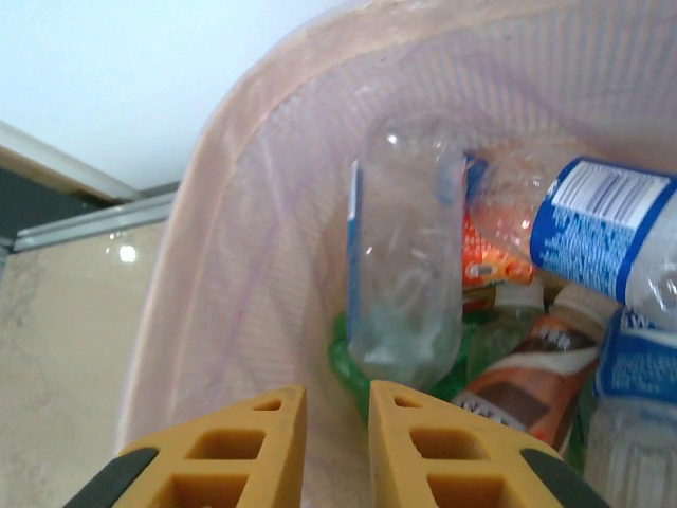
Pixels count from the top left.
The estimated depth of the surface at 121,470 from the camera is 58 mm.
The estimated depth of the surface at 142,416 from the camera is 157 mm.
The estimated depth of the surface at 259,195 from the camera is 210 mm.
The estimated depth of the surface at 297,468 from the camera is 77 mm.
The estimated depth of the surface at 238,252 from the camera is 205 mm.
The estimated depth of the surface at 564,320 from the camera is 222 mm.
